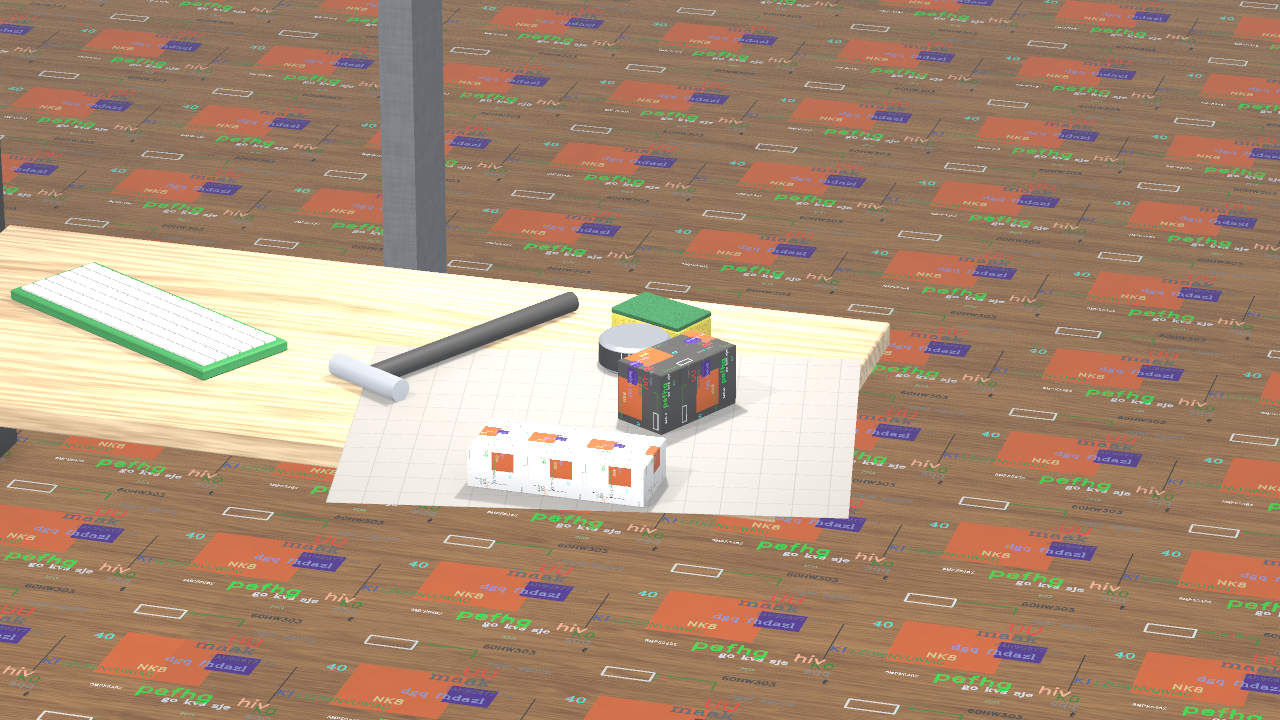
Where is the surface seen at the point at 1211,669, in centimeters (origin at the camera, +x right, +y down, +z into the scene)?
(81.1, 43.9, 669.5)

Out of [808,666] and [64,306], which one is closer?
[64,306]

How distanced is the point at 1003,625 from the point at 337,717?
3.247ft

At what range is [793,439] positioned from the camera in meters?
5.32

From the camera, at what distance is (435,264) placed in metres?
7.72

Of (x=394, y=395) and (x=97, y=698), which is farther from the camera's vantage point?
(x=97, y=698)

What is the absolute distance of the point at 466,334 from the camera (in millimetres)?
5542

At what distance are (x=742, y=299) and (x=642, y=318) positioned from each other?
242.4cm

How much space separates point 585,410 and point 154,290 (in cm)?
61.6

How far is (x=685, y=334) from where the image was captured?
5.42 m

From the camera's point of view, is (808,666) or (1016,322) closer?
(808,666)

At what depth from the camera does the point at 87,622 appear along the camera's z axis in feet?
22.43

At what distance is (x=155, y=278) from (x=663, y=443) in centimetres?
86.2

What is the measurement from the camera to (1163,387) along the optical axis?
7631mm

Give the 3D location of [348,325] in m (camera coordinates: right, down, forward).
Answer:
(-0.348, -0.041, 5.632)

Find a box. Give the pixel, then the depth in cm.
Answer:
(566,462), 515.6 cm

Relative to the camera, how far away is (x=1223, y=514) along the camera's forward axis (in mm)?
7179

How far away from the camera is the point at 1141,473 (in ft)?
24.01

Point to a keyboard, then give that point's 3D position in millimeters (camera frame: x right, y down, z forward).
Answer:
(149, 320), at (-582, -47, 5602)
